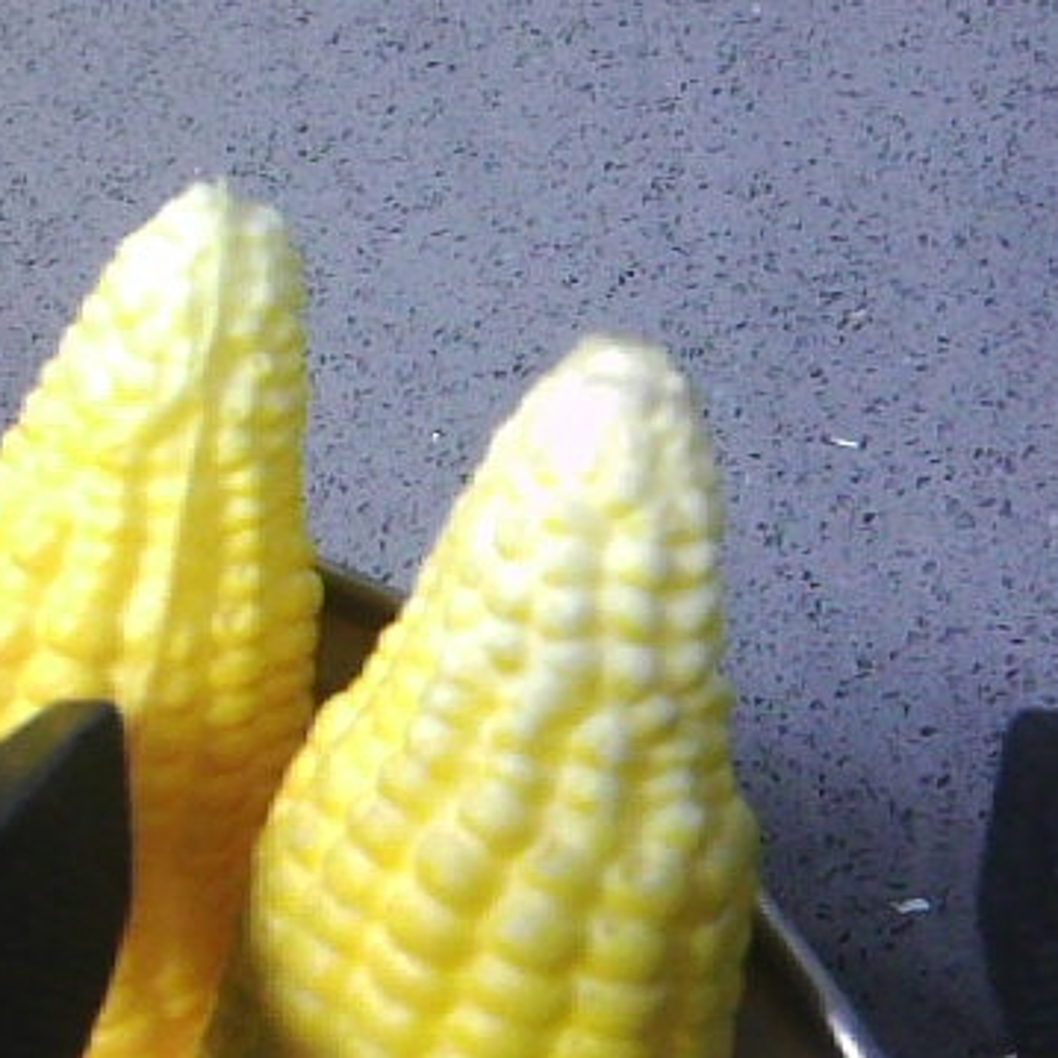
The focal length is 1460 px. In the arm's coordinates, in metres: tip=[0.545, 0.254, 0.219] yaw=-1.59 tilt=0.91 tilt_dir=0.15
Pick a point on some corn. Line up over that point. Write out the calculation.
Corn: pixel (484, 988)
Spot straight below the gripper: (574, 816)
Error right in the image ≈ -0.004 m
Error up in the image ≈ -0.015 m
Image right, in the arm's axes = (cos(yaw), sin(yaw)) = (cos(-1.59), sin(-1.59)) = (-0.019, -1.000)
Image up, in the arm's axes = (-sin(yaw), cos(yaw)) = (1.000, -0.019)
Move = error right × image right + error up × image up = -0.004 × (-0.019, -1.000) + (-0.015) × (1.000, -0.019) = (-0.015, 0.004) m
Goal = tip + move = (0.545, 0.254) + (-0.015, 0.004) = (0.530, 0.258) m
Distance to move = √((-0.015)² + 0.004²) = 0.016 m
Lined up before the move (within 0.02 m)? 0.016 < 0.02, so yes
